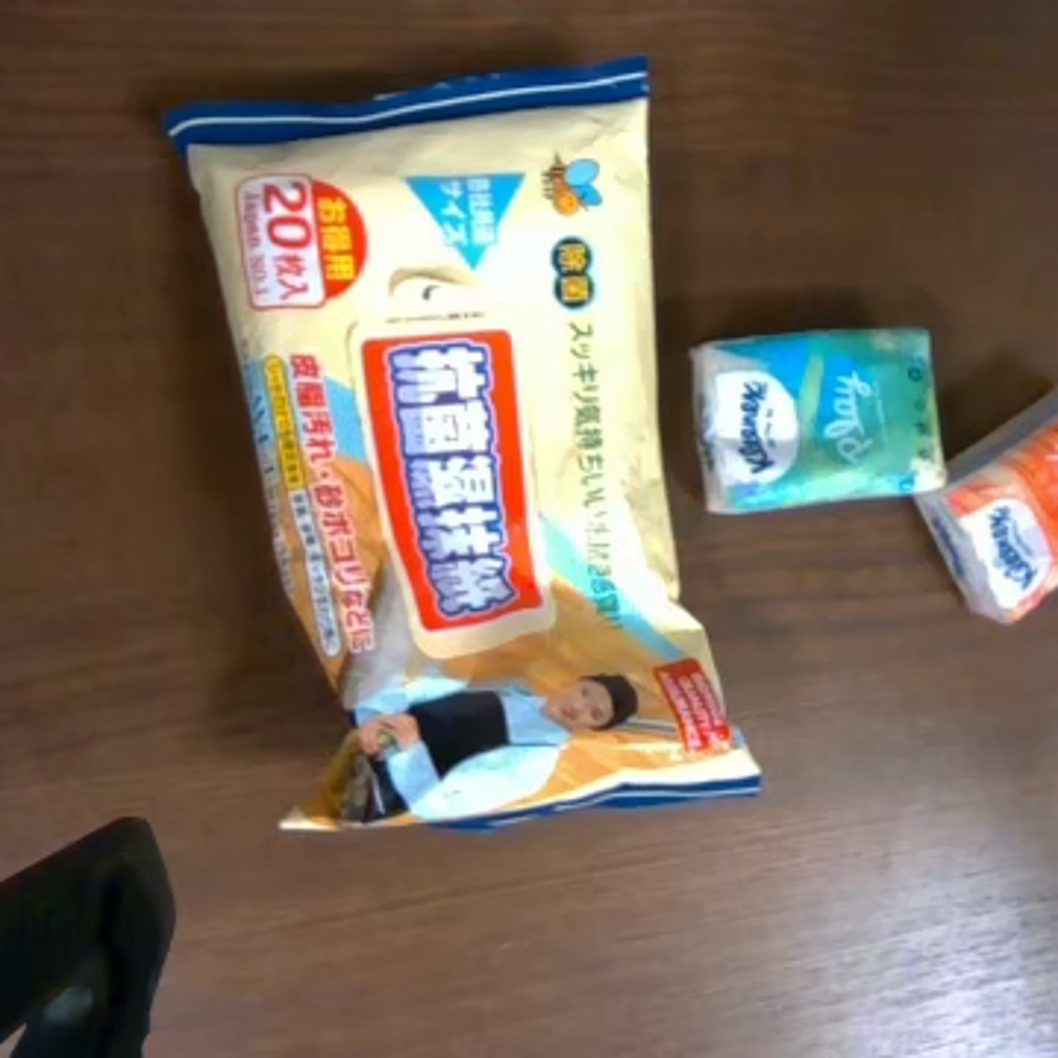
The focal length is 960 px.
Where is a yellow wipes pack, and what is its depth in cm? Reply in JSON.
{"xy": [421, 216], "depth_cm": 26.5}
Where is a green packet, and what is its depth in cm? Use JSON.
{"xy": [812, 401], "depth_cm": 29.9}
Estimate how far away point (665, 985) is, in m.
0.32
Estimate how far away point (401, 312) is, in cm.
26.8
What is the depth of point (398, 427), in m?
0.27
